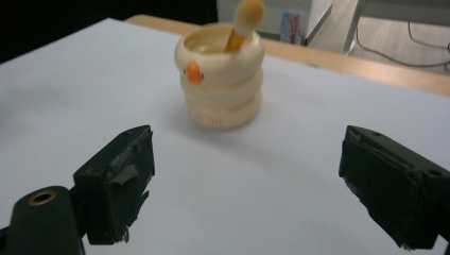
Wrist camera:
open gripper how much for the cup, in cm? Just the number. 9
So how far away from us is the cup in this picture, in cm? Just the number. 23
